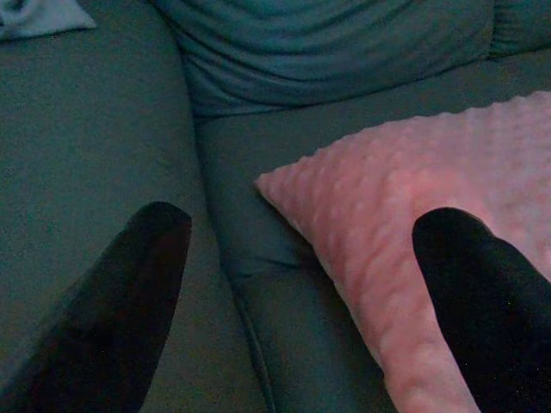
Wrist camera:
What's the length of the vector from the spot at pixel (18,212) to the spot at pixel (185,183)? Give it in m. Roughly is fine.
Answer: 0.11m
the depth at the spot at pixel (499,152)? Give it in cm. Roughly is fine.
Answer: 23cm
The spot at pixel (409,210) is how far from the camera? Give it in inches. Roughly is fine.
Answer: 8in
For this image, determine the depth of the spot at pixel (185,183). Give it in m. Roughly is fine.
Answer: 0.26m
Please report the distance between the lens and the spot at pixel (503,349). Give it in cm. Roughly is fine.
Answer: 6cm
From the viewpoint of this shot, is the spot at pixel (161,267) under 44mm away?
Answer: nope
